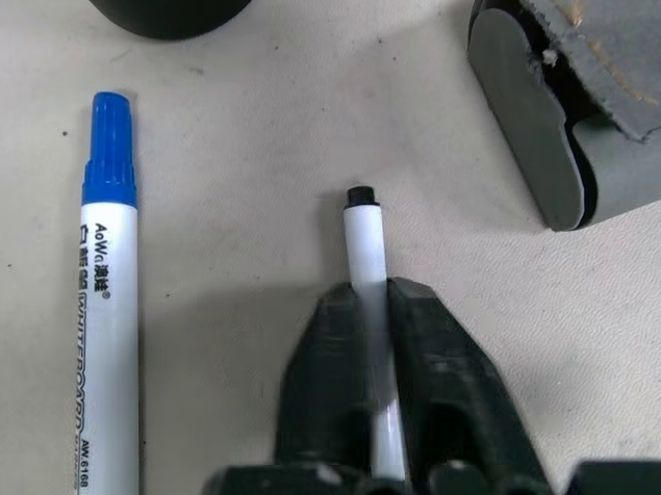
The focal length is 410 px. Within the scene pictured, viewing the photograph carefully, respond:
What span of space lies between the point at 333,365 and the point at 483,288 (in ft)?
0.164

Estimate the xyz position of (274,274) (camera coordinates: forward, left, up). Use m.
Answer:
(0.103, 0.014, -0.007)

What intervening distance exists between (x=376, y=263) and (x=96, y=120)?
0.081 metres

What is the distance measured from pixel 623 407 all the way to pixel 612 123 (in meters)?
0.066

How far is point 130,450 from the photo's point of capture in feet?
0.319

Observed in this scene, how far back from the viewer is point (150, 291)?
10.5cm

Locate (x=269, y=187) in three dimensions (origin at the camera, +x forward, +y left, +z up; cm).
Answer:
(10.6, 1.6, 1.5)

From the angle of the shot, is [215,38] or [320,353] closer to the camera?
[320,353]

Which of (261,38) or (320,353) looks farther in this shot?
(261,38)

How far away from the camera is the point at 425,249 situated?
10.1 centimetres

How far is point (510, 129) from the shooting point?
102 mm

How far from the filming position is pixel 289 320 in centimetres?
10.2

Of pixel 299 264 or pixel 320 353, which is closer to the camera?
pixel 320 353

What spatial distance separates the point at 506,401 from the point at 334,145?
0.071m

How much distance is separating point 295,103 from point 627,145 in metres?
0.076

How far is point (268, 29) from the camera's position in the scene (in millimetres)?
113

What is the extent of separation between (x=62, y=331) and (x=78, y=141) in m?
0.051

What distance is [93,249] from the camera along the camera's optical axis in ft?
0.315

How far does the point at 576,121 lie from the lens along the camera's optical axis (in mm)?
85

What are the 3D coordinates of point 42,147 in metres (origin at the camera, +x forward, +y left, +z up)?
(0.110, 0.078, 0.027)

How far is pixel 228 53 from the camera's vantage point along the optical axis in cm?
11.2
